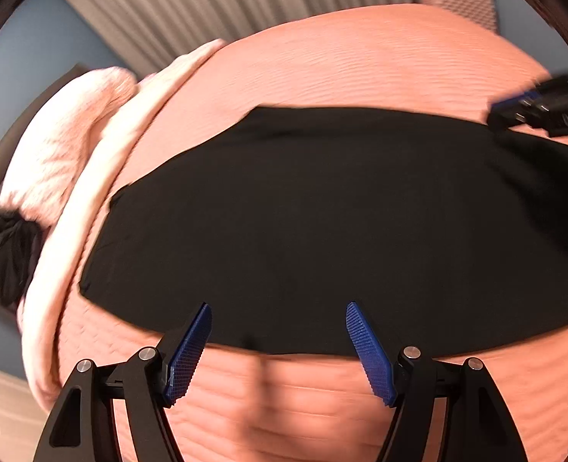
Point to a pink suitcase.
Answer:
(462,2)

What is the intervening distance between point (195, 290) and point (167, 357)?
0.406 feet

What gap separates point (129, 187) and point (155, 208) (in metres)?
0.127

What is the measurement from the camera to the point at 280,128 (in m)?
0.231

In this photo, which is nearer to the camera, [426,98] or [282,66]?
[426,98]

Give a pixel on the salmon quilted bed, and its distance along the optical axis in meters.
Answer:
(355, 64), 0.310 meters

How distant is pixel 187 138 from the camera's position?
37.0 centimetres

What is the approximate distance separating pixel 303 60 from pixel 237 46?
0.566m

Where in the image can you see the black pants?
(317, 225)

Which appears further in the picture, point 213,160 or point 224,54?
point 224,54

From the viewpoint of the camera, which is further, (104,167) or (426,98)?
(104,167)

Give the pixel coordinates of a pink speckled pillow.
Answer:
(63, 133)

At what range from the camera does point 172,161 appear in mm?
294

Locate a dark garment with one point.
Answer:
[10, 248]

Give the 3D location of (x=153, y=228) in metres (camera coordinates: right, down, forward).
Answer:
(-0.149, -0.005, 0.243)

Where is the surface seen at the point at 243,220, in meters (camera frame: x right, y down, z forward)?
(-0.034, -0.009, 0.199)

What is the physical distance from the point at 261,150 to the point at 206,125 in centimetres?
20.7

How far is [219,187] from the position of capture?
0.739 feet

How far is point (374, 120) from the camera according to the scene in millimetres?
190

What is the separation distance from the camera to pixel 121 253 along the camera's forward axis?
25.2 cm

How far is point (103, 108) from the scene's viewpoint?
0.648 metres

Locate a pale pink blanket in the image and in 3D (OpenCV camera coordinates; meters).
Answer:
(99,171), at (-0.447, -0.154, 0.432)

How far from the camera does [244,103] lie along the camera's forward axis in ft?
1.164
